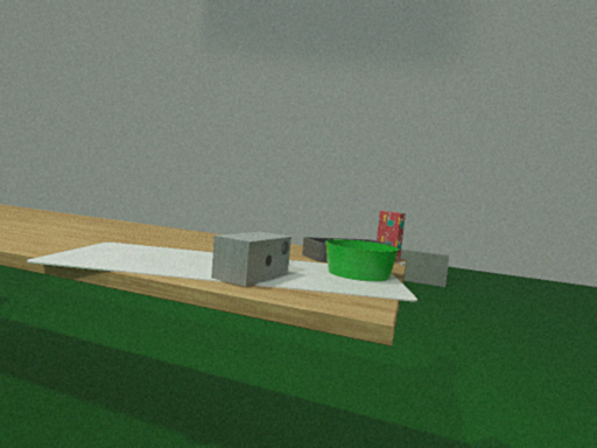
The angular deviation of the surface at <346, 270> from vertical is 10°.
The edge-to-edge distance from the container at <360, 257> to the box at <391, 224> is 16.6 centimetres.
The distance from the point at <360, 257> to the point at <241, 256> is 21.5 centimetres.
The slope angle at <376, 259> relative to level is 80°.
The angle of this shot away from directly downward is 85°.
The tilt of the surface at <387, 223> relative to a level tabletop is 90°.
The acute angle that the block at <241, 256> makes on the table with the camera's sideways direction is 62°.
